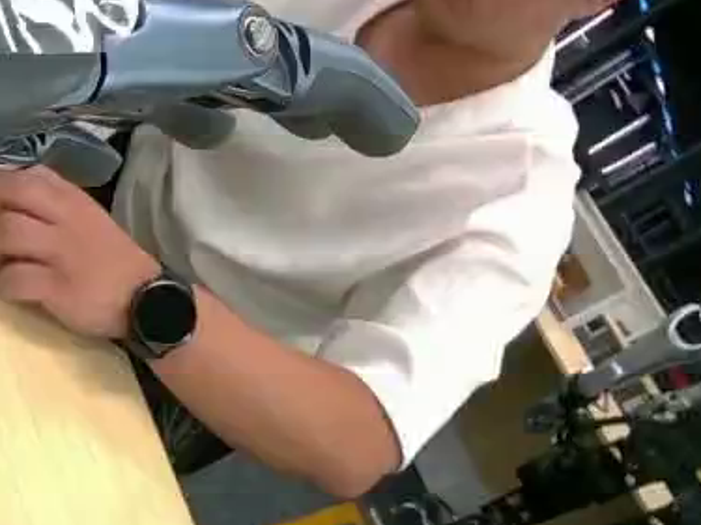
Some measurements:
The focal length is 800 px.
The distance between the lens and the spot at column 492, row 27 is 0.622 metres.
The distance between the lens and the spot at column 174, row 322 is 0.503 metres.
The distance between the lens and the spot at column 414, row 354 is 0.607 metres.
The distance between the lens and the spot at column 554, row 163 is 0.703 metres.
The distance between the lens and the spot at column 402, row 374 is 0.601 metres.
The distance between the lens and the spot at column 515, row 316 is 0.673 metres.
